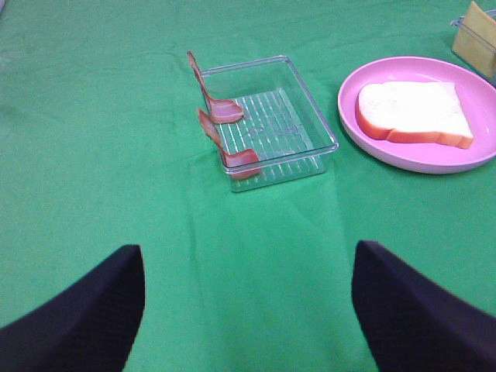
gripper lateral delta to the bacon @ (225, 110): 2.4 cm to the left
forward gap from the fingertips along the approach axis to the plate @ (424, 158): 33.3 cm
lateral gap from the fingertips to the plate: 21.9 cm to the right
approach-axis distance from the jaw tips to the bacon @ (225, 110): 43.4 cm
